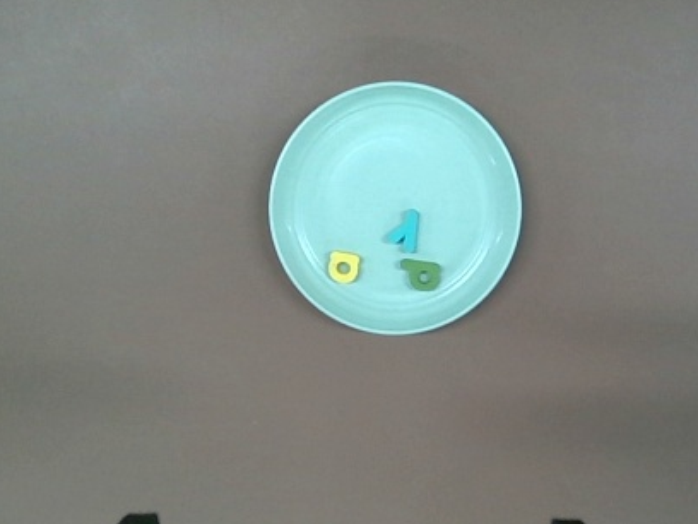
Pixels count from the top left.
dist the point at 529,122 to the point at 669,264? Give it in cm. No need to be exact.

Estimated: 17 cm.

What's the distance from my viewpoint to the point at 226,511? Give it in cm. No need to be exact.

Somewhere near 61 cm.

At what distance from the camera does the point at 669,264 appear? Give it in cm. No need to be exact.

I'd say 53 cm.

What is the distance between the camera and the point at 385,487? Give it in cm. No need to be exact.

About 59 cm from the camera.

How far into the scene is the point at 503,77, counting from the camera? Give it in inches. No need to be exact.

21 in.

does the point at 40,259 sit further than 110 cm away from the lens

No

